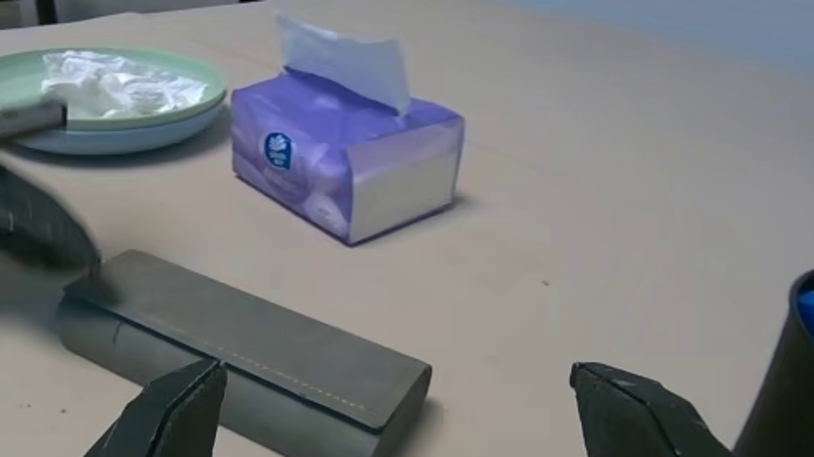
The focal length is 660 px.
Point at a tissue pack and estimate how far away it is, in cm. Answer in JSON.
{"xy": [357, 163], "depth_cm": 35.7}
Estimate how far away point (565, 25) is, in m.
1.009
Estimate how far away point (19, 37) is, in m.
0.672
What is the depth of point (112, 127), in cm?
42.0
